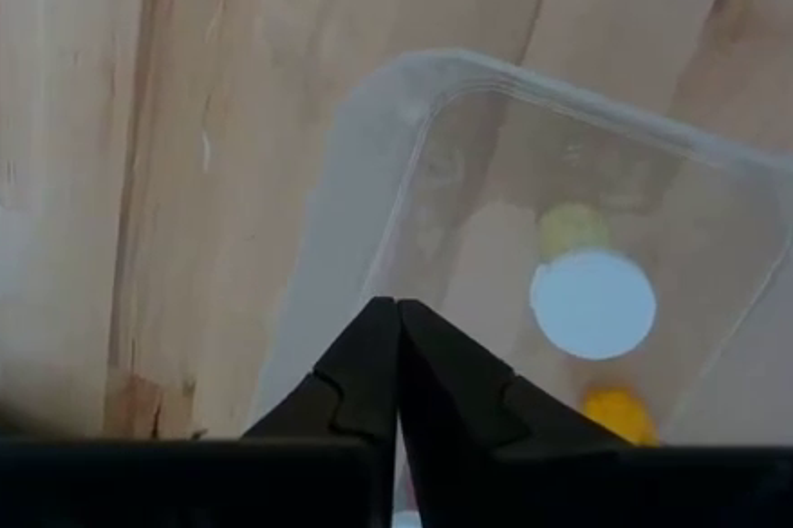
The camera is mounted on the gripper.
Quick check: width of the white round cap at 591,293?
28 mm
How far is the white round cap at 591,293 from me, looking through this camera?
139 mm
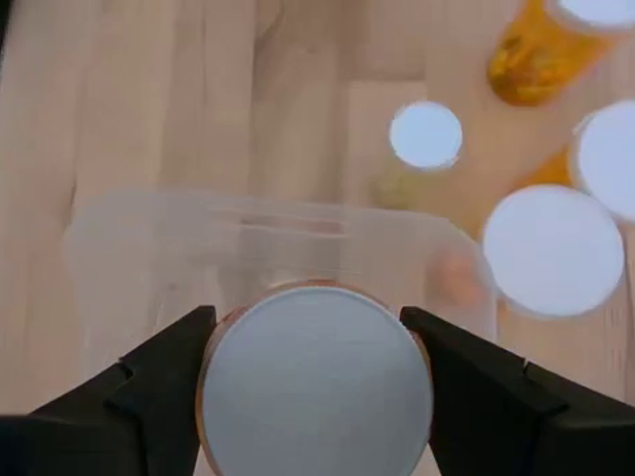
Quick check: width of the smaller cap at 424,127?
26 mm
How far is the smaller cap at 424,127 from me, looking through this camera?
163 mm
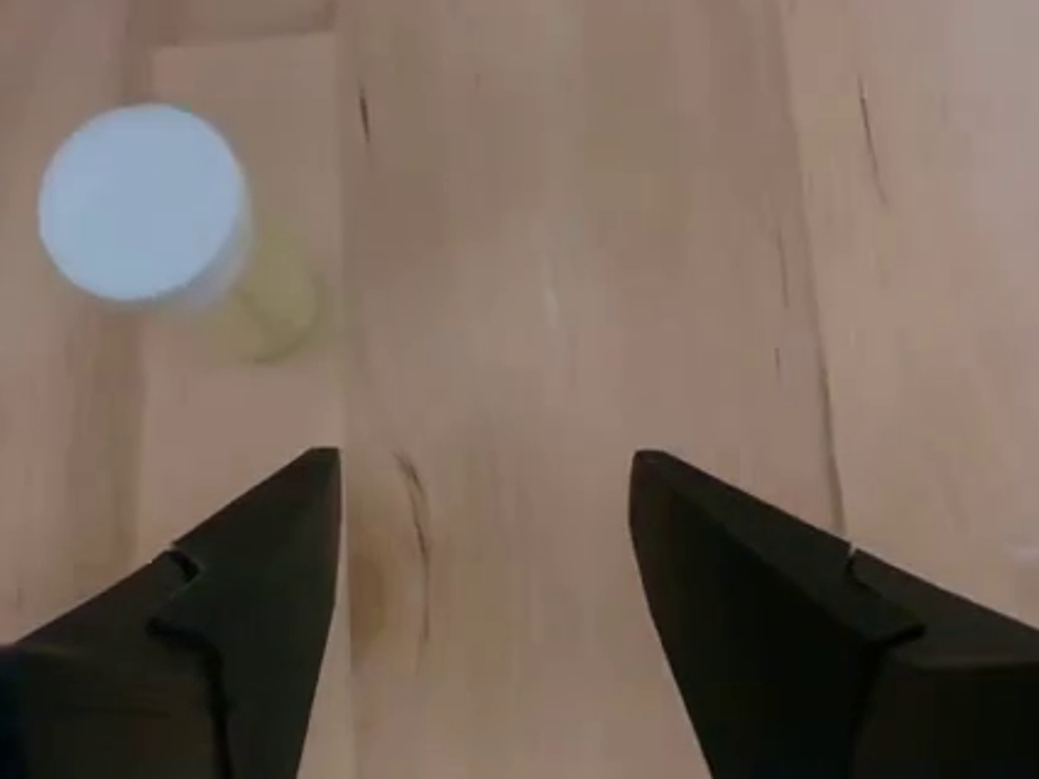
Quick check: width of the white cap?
27 mm
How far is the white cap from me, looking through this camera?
101 mm
